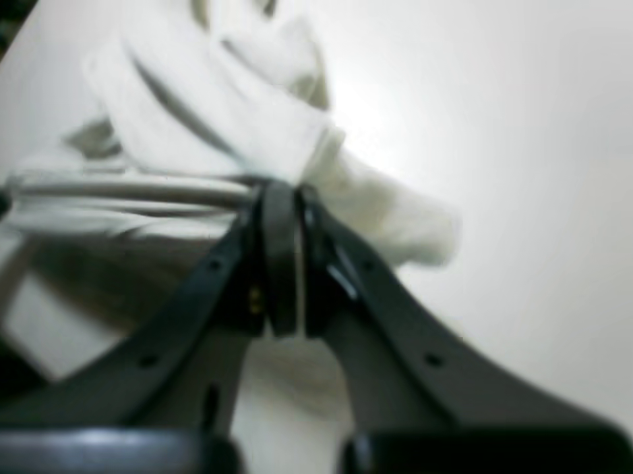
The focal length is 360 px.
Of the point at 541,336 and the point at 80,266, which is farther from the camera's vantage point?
the point at 80,266

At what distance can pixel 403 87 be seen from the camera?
10.41 inches

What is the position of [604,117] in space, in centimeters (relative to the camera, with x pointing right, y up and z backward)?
(16.7, 6.9, -21.8)

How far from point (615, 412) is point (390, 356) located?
0.185m

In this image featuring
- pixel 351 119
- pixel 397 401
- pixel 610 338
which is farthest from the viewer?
pixel 351 119

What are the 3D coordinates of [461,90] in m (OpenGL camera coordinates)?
(0.097, 0.099, -0.250)

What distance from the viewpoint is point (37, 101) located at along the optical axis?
0.415 meters

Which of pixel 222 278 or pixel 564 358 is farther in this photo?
pixel 564 358

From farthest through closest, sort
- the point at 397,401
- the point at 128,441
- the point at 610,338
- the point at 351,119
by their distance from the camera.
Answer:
1. the point at 351,119
2. the point at 610,338
3. the point at 397,401
4. the point at 128,441

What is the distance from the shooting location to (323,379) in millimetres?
220

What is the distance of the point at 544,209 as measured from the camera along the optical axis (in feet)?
0.700

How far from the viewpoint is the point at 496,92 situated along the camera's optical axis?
0.242 meters

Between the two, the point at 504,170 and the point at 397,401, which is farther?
the point at 504,170

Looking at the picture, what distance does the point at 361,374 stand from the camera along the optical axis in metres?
0.079

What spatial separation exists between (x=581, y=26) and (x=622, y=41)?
2.6 cm

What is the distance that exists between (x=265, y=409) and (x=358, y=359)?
0.563 ft

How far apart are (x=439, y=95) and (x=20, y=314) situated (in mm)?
400

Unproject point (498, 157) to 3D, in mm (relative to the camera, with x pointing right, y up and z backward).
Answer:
(112, 49, -230)

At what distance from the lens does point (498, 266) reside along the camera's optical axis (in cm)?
21.2

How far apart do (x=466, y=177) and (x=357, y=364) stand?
18.5 cm

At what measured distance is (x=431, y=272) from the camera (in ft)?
0.723

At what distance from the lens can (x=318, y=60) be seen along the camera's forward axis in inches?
11.65
